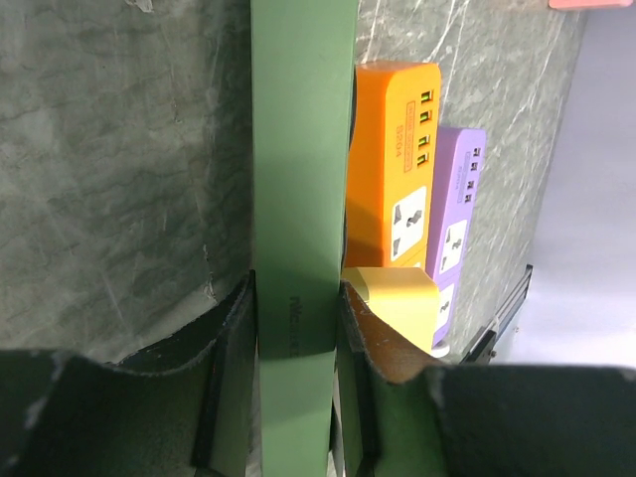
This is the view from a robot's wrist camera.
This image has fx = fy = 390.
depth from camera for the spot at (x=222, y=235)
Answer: approx. 15.7 cm
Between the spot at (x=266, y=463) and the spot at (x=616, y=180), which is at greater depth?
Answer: the spot at (x=616, y=180)
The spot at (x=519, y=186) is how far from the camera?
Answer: approx. 48.1 cm
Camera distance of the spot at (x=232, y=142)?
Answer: approx. 14.7 cm
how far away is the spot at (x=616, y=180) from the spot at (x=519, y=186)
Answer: approx. 20.7 cm
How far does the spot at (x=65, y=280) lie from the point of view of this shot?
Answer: approx. 11.7 cm
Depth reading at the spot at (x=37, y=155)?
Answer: approx. 10.2 cm
